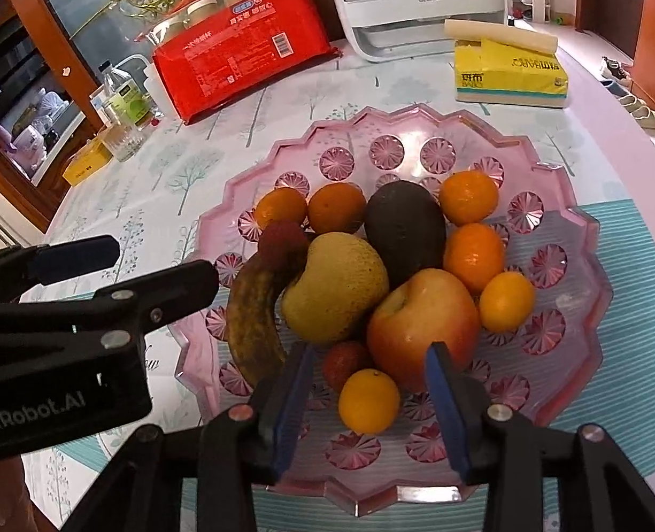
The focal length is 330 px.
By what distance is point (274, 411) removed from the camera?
0.081m

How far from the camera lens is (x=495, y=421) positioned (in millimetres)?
68

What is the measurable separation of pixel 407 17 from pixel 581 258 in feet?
1.301

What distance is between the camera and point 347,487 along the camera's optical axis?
0.125 metres

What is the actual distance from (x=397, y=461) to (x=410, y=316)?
0.074m

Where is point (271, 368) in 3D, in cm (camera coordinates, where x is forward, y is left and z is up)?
(17.8, 3.3, -5.8)

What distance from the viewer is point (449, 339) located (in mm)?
149

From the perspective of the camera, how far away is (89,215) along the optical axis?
1.671ft

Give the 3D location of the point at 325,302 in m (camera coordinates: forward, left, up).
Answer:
(0.182, 0.001, -0.020)

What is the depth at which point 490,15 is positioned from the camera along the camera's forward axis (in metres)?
0.326

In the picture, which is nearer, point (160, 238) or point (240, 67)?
point (160, 238)

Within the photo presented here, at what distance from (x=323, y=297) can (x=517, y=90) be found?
0.318 meters

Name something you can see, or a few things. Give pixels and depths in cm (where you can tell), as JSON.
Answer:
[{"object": "small orange", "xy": [369, 401], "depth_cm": 15.3}, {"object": "pink glass plate", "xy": [582, 218]}]

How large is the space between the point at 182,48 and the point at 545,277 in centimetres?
58.5

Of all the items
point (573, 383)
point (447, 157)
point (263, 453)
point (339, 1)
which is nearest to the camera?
point (263, 453)

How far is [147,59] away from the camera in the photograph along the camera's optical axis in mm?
484

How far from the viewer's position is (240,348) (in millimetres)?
184

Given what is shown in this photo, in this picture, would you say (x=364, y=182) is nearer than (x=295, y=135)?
Yes
